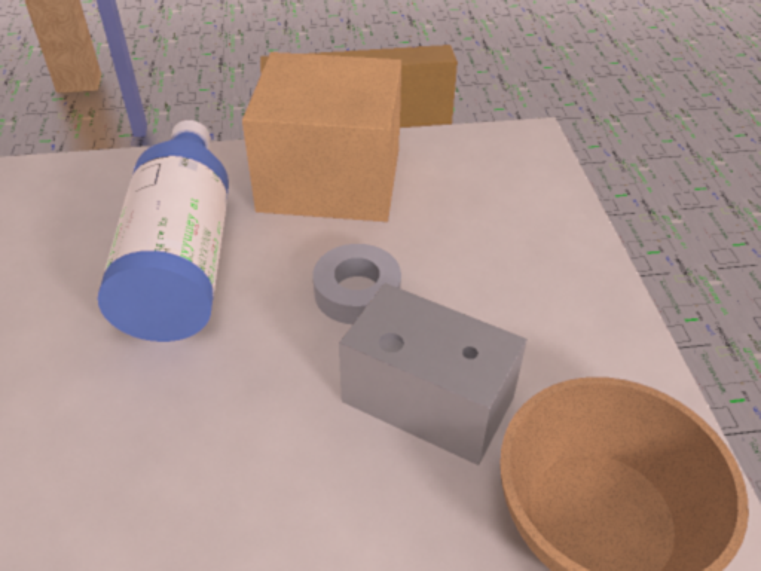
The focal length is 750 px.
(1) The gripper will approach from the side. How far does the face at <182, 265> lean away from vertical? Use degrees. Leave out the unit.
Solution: 53
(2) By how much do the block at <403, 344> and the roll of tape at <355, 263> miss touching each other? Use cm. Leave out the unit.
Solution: 1.9
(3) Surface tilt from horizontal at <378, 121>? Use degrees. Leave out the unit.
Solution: 2
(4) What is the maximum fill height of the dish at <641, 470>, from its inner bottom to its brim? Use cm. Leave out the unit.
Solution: 4.6
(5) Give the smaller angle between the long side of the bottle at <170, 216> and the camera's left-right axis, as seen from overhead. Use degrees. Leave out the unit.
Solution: 87
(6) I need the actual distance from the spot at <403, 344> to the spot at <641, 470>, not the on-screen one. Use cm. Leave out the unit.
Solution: 15.5
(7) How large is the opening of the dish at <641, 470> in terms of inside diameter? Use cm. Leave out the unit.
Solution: 11.3
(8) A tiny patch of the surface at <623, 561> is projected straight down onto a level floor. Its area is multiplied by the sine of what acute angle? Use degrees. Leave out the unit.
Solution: 90
